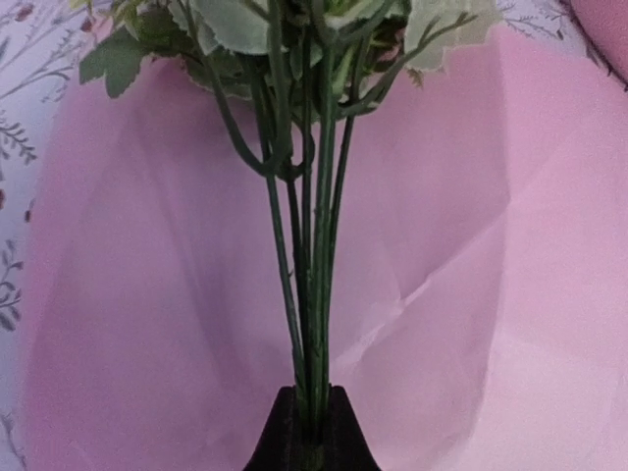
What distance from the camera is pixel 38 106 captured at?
0.116 m

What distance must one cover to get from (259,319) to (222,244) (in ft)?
0.093

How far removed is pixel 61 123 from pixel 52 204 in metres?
0.038

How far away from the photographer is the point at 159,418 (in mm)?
100

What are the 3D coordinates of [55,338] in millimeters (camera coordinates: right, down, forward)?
(-101, 42, 101)

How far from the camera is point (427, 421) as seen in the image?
10.3 centimetres

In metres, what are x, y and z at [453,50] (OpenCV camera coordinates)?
(0.067, -0.084, 0.130)

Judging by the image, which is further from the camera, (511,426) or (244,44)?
(511,426)

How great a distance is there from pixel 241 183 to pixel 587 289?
6.12 inches

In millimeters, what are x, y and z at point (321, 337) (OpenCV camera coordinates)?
(3, 27, 84)

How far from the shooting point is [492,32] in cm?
13.7

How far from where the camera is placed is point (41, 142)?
0.373 feet

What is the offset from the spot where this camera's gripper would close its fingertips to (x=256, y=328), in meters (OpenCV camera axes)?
(-0.018, -0.019, 0.014)

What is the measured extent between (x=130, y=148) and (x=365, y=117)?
0.093 meters

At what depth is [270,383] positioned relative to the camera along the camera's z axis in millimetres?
105

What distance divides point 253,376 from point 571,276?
0.447 feet

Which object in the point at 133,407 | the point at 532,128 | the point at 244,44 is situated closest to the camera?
the point at 244,44

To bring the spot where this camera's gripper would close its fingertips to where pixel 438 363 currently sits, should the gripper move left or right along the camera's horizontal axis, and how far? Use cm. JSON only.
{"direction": "right", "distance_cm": 4.5}

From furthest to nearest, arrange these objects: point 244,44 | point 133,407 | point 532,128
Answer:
point 532,128 → point 133,407 → point 244,44

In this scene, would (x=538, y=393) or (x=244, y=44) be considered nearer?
(x=244, y=44)

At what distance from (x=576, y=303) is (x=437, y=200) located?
0.082m

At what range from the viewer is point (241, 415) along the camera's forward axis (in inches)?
4.02

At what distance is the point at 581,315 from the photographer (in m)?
0.112

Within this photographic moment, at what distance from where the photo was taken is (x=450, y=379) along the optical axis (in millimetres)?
106

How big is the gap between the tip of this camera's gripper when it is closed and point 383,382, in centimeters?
2.8

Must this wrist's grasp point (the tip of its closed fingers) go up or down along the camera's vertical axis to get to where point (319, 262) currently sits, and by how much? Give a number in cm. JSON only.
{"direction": "up", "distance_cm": 4.4}
